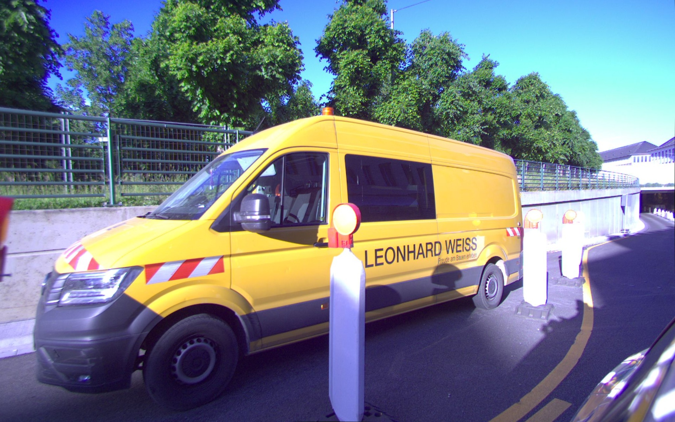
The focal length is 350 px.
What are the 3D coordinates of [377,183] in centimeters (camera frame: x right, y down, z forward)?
(55, -28, 427)

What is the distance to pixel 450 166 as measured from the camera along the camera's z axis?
16.0 ft

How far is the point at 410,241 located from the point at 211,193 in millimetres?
2363

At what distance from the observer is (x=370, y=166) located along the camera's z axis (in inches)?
169

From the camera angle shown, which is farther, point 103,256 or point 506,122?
point 506,122

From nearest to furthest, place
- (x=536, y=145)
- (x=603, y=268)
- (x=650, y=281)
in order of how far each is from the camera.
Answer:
1. (x=650, y=281)
2. (x=603, y=268)
3. (x=536, y=145)

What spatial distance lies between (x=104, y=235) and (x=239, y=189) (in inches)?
45.2

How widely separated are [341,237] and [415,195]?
135cm

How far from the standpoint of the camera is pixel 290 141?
3.31 meters

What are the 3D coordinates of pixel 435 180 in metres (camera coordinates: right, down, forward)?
(1.31, -0.33, 4.48)

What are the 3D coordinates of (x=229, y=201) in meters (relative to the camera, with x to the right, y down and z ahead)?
(-0.86, -0.04, 2.90)

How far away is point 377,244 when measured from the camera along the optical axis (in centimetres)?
385

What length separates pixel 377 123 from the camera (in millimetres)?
4102

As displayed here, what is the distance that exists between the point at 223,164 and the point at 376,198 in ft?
6.18

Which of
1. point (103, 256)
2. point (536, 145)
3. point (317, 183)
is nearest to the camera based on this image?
point (103, 256)

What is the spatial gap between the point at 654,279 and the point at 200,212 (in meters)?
9.65

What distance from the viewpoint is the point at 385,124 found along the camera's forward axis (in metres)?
4.19

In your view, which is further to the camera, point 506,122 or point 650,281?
point 506,122

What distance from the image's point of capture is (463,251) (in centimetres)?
490

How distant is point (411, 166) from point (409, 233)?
0.81 meters

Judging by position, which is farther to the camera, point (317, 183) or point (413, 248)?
point (413, 248)

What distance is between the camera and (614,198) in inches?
947

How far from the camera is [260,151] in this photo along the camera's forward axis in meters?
3.29
